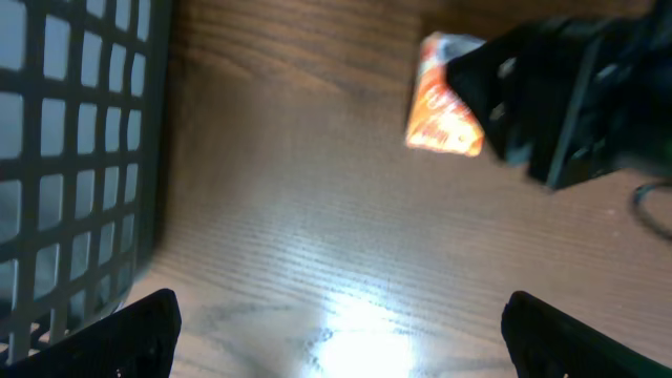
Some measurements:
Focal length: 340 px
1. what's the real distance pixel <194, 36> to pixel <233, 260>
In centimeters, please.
18.5
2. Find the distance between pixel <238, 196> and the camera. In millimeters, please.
282
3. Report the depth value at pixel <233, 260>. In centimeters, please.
29.0
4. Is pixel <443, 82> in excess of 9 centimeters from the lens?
Yes
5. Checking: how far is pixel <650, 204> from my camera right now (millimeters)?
254
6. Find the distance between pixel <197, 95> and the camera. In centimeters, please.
27.3
